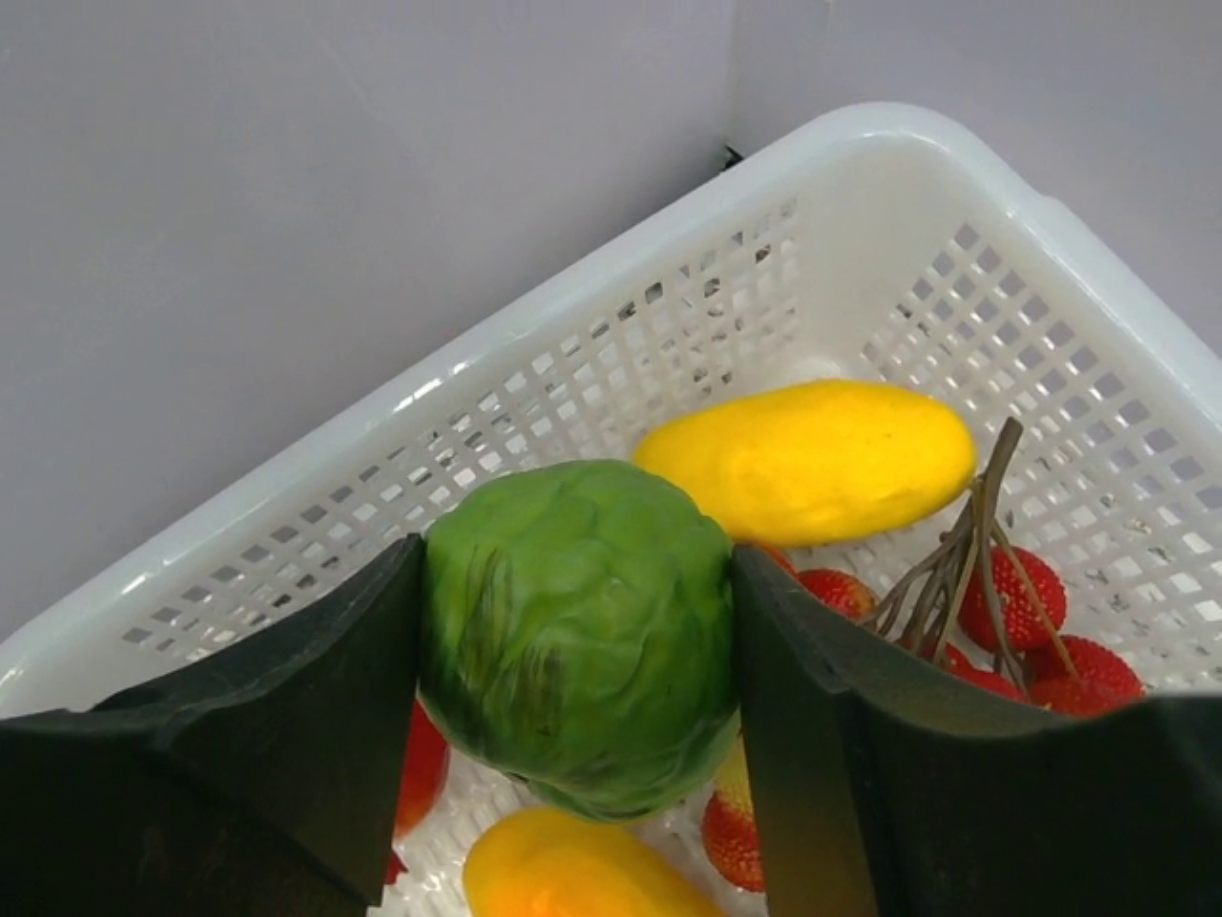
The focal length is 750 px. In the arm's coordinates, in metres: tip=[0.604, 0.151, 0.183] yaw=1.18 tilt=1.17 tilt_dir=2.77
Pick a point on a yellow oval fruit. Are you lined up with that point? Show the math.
Yellow oval fruit: at (829, 459)
Where the gripper would land if lowered vertically: (584, 561)
Offset right in the picture ≈ 0.072 m
Offset up in the picture ≈ 0.047 m
Picture right, in the arm's axes = (cos(yaw), sin(yaw)) = (cos(1.18), sin(1.18)) = (0.381, 0.925)
Picture up, in the arm's axes = (-sin(yaw), cos(yaw)) = (-0.925, 0.381)
Move = offset right × picture right + offset up × picture up = 0.072 × (0.381, 0.925) + 0.047 × (-0.925, 0.381) = (-0.016, 0.085) m
Target = tip + move = (0.604, 0.151) + (-0.016, 0.085) = (0.588, 0.236) m
Distance to move = √((-0.016)² + 0.085²) = 0.086 m
Lined up (within 0.02 m)? 0.086 ≥ 0.02, so no
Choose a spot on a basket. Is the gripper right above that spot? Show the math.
Basket: at (871, 247)
Where the gripper would land if lowered vertically: (584, 561)
Offset right in the picture ≈ 0.092 m
Offset up in the picture ≈ 0.122 m
Picture right, in the arm's axes = (cos(yaw), sin(yaw)) = (cos(1.18), sin(1.18)) = (0.381, 0.925)
Picture up, in the arm's axes = (-sin(yaw), cos(yaw)) = (-0.925, 0.381)
Move = offset right × picture right + offset up × picture up = 0.092 × (0.381, 0.925) + 0.122 × (-0.925, 0.381) = (-0.078, 0.132) m
Target = tip + move = (0.604, 0.151) + (-0.078, 0.132) = (0.526, 0.283) m
Distance to move = √((-0.078)² + 0.132²) = 0.153 m
Lined up (within 0.02 m)? 0.153 ≥ 0.02, so no
